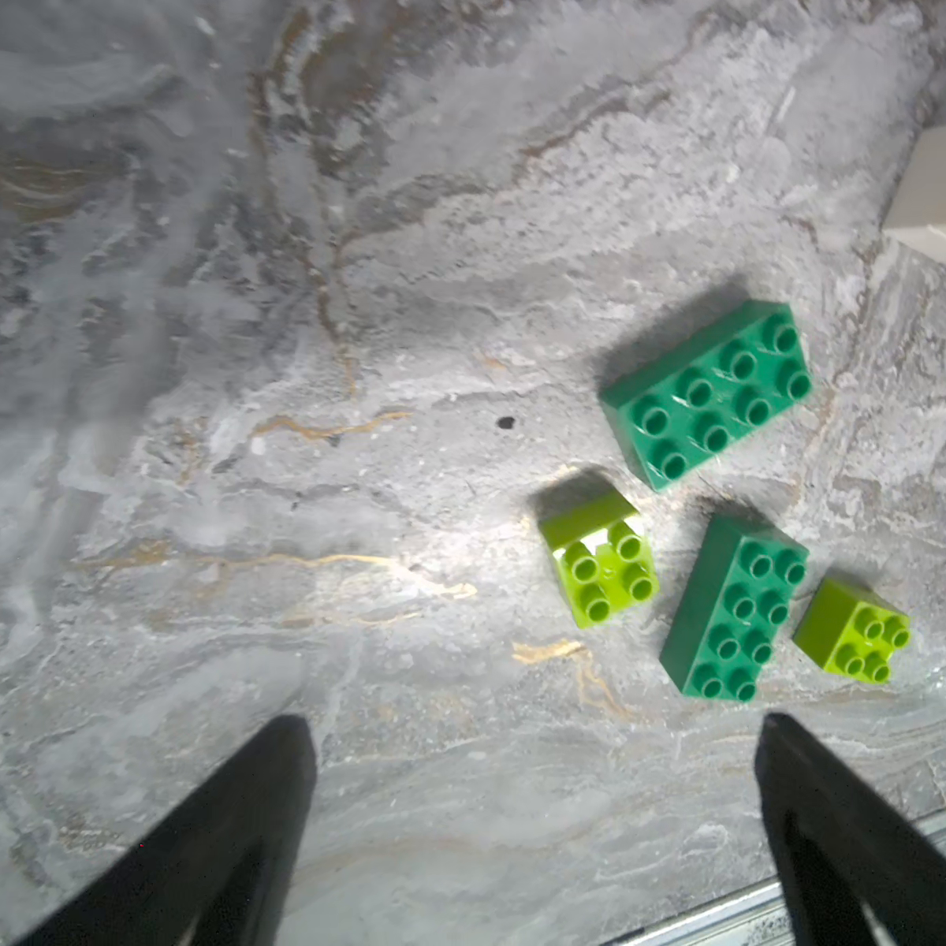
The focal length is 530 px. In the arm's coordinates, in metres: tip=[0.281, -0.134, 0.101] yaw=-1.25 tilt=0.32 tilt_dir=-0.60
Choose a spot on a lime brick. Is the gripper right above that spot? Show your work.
Lime brick: at (854, 632)
Going straight down, the gripper lands at: (470, 539)
Offset right in the image ≈ 0.148 m
Offset up in the image ≈ -0.048 m
Image right, in the arm's axes = (cos(yaw), sin(yaw)) = (cos(-1.25), sin(-1.25)) = (0.315, -0.949)
Image up, in the arm's axes = (-sin(yaw), cos(yaw)) = (0.949, 0.315)
Move = offset right × image right + offset up × image up = 0.148 × (0.315, -0.949) + (-0.048) × (0.949, 0.315) = (0.001, -0.156) m
Target = tip + move = (0.281, -0.134) + (0.001, -0.156) = (0.282, -0.290) m
Length of the move = √(0.001² + (-0.156)²) = 0.156 m
Lined up (within 0.02 m)? 0.156 ≥ 0.02, so no
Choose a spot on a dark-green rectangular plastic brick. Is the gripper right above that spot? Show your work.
Dark-green rectangular plastic brick: at (686, 405)
Going straight down, the gripper lands at: (470, 539)
Offset right in the image ≈ 0.064 m
Offset up in the image ≈ 0.043 m
Image right, in the arm's axes = (cos(yaw), sin(yaw)) = (cos(-1.25), sin(-1.25)) = (0.315, -0.949)
Image up, in the arm's axes = (-sin(yaw), cos(yaw)) = (0.949, 0.315)
Move = offset right × image right + offset up × image up = 0.064 × (0.315, -0.949) + 0.043 × (0.949, 0.315) = (0.061, -0.047) m
Target = tip + move = (0.281, -0.134) + (0.061, -0.047) = (0.342, -0.181) m
Length of the move = √(0.061² + (-0.047)²) = 0.077 m
Lined up (within 0.02 m)? 0.077 ≥ 0.02, so no
